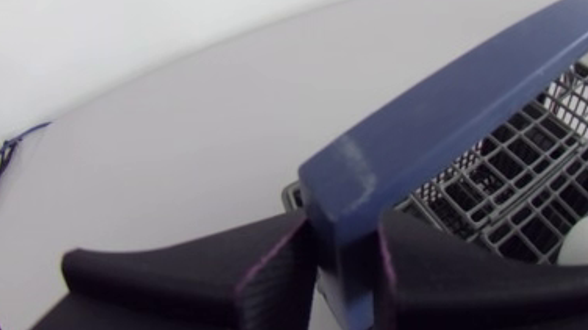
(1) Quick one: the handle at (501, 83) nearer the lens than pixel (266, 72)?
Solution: Yep
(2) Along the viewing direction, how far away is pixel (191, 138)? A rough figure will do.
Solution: 41 centimeters
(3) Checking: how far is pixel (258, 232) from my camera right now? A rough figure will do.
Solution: 7 centimeters
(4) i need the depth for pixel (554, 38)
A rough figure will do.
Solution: 7 centimeters
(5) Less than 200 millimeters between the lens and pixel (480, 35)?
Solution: Nope
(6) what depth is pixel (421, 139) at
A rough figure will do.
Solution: 7 centimeters
